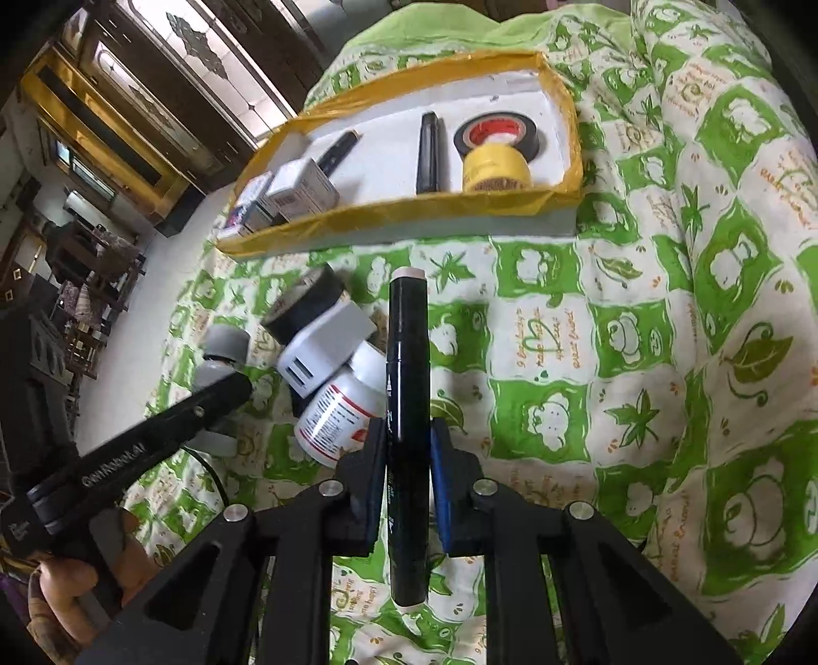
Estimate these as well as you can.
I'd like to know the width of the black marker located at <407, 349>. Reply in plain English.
The black marker located at <407, 349> is roughly 15 mm across.
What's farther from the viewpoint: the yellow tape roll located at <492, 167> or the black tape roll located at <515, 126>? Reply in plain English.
Of the yellow tape roll located at <492, 167> and the black tape roll located at <515, 126>, the one with the larger depth is the black tape roll.
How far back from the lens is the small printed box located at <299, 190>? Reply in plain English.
In camera coordinates, the small printed box located at <299, 190> has a depth of 199 mm.
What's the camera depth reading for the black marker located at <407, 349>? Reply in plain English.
Judging by eye, the black marker located at <407, 349> is 117 mm from the camera.
